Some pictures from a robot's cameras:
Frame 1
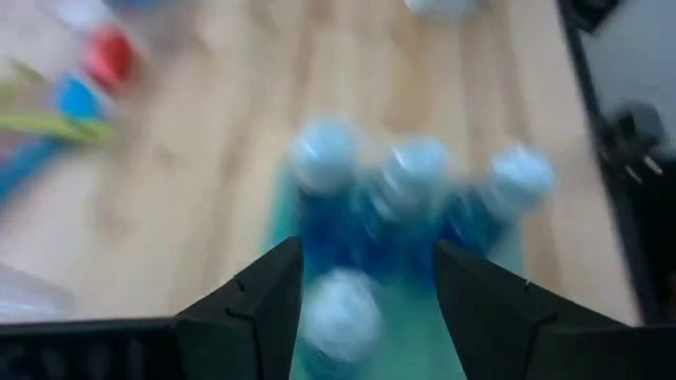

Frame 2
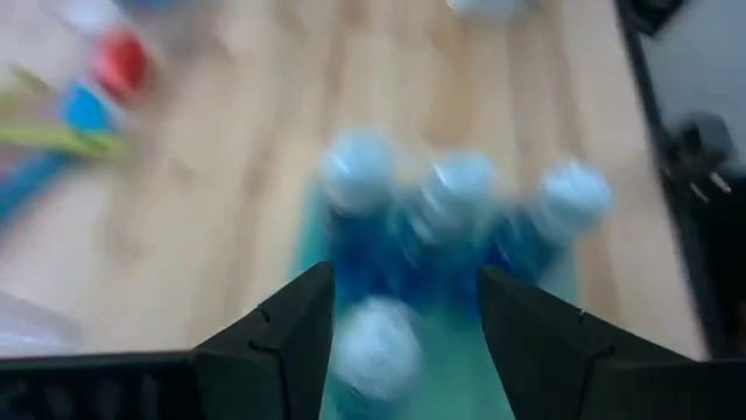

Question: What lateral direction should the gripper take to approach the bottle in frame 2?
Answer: right

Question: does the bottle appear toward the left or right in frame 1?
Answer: right

